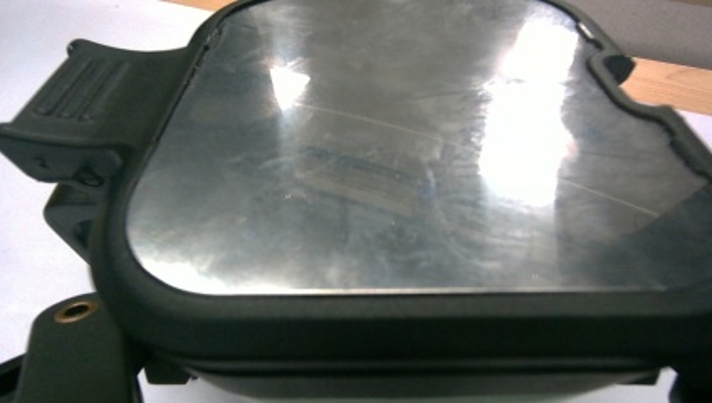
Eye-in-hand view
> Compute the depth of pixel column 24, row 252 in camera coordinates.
140 millimeters
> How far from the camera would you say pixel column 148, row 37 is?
243 millimeters
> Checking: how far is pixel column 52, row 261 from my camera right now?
137 millimeters
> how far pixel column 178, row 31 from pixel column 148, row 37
20 millimeters
